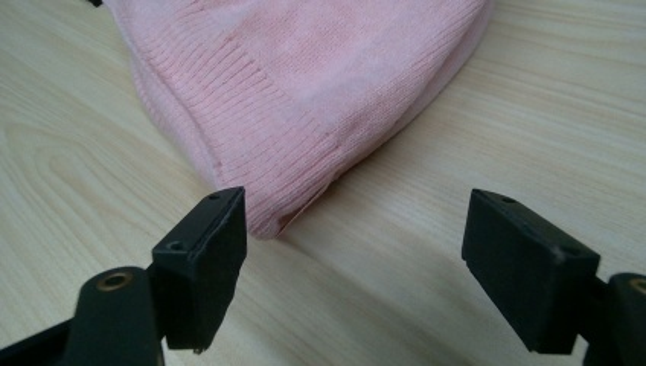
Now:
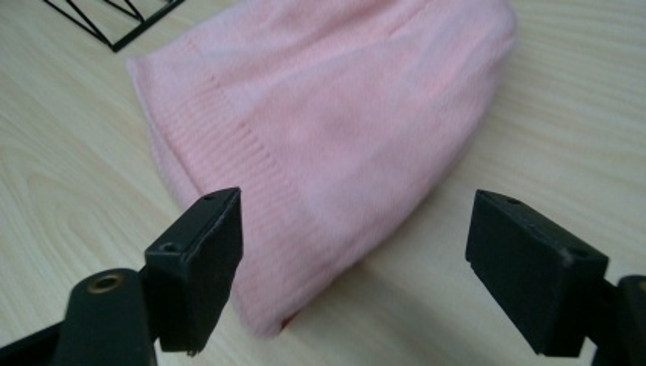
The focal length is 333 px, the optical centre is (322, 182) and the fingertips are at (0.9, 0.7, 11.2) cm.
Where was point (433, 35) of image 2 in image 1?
out of view
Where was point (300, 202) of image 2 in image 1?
[295, 105]
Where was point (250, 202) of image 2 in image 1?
[241, 114]
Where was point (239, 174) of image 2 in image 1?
[229, 89]
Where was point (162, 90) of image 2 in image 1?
[143, 18]
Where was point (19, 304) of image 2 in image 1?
out of view
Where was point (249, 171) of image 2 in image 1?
[238, 86]
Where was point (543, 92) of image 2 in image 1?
[544, 7]
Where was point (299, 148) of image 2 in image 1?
[291, 60]
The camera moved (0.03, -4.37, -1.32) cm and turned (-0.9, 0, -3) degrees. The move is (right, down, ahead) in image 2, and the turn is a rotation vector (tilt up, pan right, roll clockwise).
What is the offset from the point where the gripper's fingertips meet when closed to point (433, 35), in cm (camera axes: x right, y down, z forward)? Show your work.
In image 1: out of view, so can't triangulate
Estimated depth ~ 17.1 cm
Right of the camera = (x - centre x) * depth / focal length = (433 - 322) * 17.1 / 333 = 5.7 cm
Down from the camera = (y - centre y) * depth / focal length = (35 - 182) * 17.1 / 333 = -7.5 cm
From the fingertips = (right, down, depth) - fingertips = (5.7, -7.5, 17.1) - (0.9, 0.7, 11.2) = (4.8, -8.2, 5.9) cm
Between the fingers? no
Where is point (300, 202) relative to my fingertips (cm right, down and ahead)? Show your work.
In image 1: (295, 105)
Lens distortion: small
With the camera's turn undone = (295, 105) rotated by (0.9, 0, 3) degrees = (299, 98)
Parallax in y = 98 - 202 = -104 px
Pixels from centre = 98 - 182 = -84 px
Depth = (focal length * move down - pixels from centre * move ahead) / parallax = (333 * (-4.37) - (-84) * (-1.32)) / (-104) = (-1455.21 - 110.88) / (-104) = -1566.09 / (-104) = 15.1 cm
Right of the camera = (x - centre x) * depth / focal length = (300 - 322) * 15.1 / 333 = -1.0 cm
Down from the camera = (y - centre y) * depth / focal length = (202 - 182) * 15.1 / 333 = 0.9 cm
From the fingertips = (right, down, depth) - fingertips = (-1.0, 0.9, 15.1) - (0.9, 0.7, 11.2) = (-1.9, 0.2, 3.9) cm
Between the fingers? no
